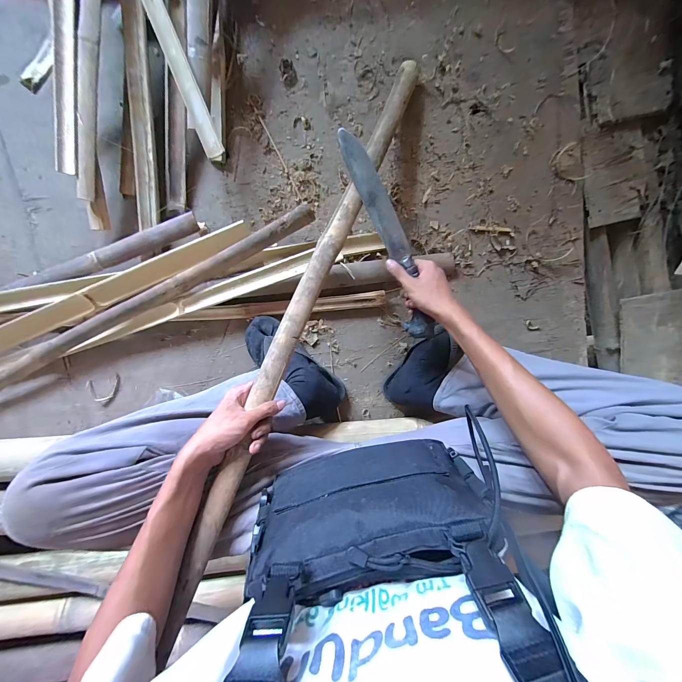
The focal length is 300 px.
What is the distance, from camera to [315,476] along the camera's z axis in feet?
1.20

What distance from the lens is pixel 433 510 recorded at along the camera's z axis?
10.87 inches

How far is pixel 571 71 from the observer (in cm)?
58.3

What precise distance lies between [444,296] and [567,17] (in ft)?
2.08

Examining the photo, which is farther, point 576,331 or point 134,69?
point 576,331

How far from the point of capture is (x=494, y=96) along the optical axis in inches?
23.10

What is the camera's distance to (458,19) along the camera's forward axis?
0.57 m

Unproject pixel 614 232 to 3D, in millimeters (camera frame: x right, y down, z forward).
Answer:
(624, -247, 684)

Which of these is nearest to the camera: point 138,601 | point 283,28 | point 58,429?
point 138,601

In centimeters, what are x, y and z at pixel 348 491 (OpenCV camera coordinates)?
(0.8, 15.7, 31.3)

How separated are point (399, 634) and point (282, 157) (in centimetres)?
70.9

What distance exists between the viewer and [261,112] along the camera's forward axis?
0.59 m

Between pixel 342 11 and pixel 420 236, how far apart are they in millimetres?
448

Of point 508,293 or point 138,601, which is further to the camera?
point 508,293

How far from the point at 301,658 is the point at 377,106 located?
793 millimetres

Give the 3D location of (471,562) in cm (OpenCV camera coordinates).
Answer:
(10.0, 16.9, 23.0)

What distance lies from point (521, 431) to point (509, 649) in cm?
20.7

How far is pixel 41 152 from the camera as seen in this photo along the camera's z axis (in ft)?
1.91

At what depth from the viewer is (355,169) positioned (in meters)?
0.48

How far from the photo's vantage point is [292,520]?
0.30m

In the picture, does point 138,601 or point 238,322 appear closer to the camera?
point 138,601

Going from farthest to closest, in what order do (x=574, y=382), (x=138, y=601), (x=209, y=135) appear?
(x=209, y=135) > (x=574, y=382) > (x=138, y=601)

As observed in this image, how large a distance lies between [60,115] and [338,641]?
82.4cm
